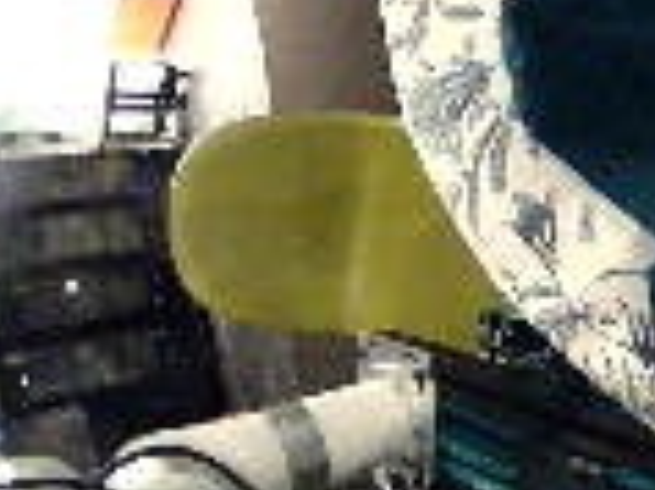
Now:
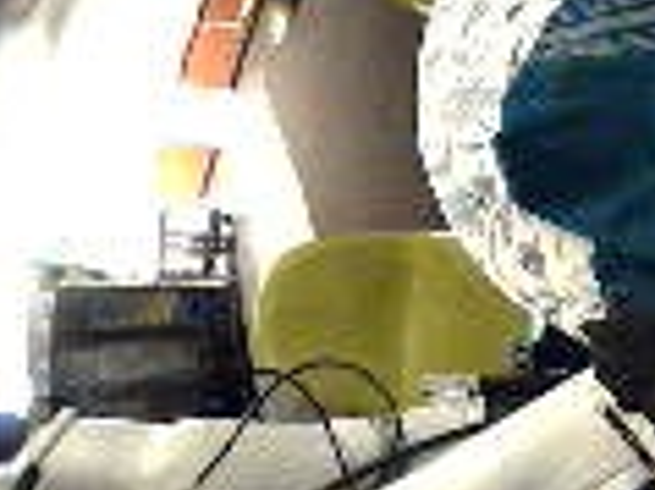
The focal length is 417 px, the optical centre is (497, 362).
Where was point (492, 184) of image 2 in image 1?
[487, 82]
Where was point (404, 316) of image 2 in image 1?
[355, 219]
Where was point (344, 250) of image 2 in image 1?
[294, 131]
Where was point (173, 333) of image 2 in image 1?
[117, 200]
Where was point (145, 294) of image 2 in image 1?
[90, 160]
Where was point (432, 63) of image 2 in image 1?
out of view
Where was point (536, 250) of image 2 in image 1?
[547, 214]
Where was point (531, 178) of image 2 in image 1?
[566, 96]
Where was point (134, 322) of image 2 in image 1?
[78, 191]
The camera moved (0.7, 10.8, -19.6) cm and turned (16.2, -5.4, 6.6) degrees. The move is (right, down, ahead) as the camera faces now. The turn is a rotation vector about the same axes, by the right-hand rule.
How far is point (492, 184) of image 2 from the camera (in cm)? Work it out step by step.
Same point in image 1: (487, 82)
Lens distortion: too large to triangulate
Depth by eye ≈ 53.2 cm
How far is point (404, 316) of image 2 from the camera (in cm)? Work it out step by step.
Same point in image 1: (355, 219)
Lens distortion: too large to triangulate
Depth by eye ≈ 120.7 cm
